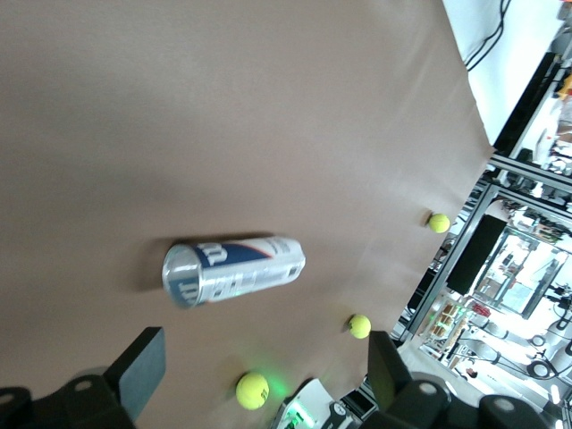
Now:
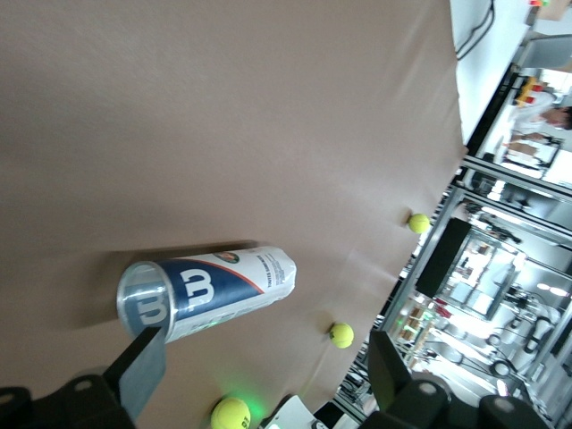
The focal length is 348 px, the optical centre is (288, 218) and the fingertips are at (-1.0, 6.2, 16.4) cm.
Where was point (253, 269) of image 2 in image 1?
[267, 257]
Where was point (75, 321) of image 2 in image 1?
[132, 285]
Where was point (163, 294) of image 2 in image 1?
[195, 274]
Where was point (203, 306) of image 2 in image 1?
[225, 287]
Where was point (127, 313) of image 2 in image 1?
[170, 285]
